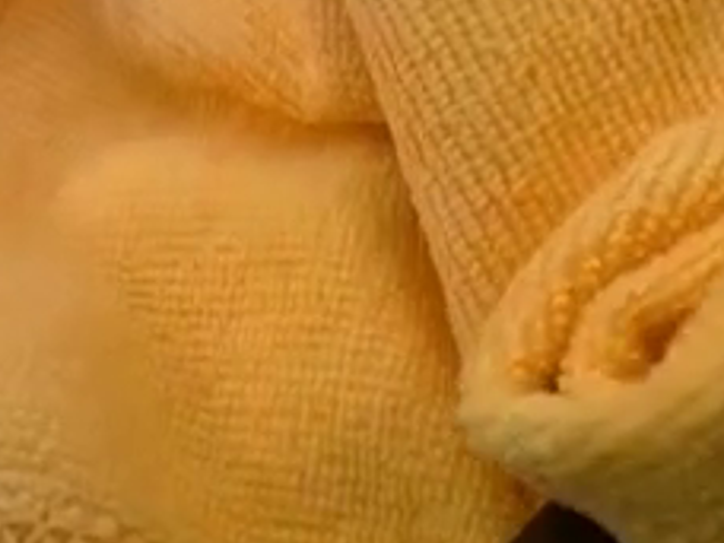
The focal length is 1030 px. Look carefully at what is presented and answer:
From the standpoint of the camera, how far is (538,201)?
0.358 ft

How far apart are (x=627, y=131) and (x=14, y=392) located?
6.9cm

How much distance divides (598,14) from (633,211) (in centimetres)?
2.6

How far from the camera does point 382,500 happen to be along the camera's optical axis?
0.11 m

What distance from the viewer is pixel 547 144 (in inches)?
4.30

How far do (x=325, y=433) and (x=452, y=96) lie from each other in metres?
0.04

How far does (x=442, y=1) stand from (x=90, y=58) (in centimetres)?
6.1

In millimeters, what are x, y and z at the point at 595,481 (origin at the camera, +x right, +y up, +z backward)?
(19, -17, -83)

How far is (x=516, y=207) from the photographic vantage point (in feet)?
0.36

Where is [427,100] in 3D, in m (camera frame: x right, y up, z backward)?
(0.007, 0.018, -0.112)

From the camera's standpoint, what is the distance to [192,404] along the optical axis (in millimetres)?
121

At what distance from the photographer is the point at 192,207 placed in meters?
0.14

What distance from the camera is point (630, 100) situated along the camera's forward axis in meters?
0.11

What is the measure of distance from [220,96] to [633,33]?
0.197ft

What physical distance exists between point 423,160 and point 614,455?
0.04 meters

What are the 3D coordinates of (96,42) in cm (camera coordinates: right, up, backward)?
(-3.6, 3.1, -15.4)

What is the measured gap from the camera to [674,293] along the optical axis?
9.0cm

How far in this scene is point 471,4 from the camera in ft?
0.37
